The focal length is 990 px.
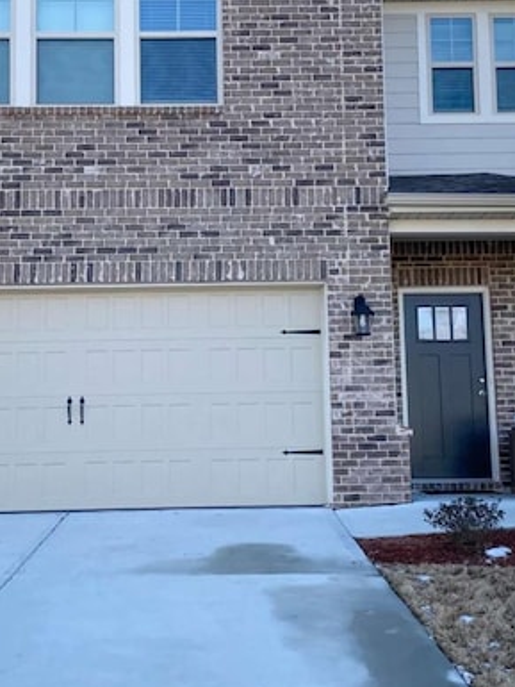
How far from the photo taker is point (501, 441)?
11573 mm

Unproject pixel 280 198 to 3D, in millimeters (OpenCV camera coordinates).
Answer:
(230, -1464, 9940)

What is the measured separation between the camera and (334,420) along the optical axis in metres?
9.87

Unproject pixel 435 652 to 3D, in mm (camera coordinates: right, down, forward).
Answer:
(921, 1591, 5318)

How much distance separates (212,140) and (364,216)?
1719mm

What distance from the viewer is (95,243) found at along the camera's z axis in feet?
32.0

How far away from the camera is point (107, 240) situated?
32.0ft

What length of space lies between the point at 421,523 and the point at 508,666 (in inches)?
154

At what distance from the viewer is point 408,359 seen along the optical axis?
11.6 m

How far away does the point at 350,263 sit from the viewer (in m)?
9.96

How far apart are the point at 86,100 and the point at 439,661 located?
6.80 metres

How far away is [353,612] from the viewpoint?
19.9 feet

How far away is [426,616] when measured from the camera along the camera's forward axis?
594cm

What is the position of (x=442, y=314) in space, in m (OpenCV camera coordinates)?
(2.16, -0.35, 11.66)

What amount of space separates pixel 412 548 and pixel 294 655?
2906mm

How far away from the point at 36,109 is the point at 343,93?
312cm

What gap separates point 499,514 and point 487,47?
6.21 m

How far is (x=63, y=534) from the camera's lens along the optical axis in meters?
8.66
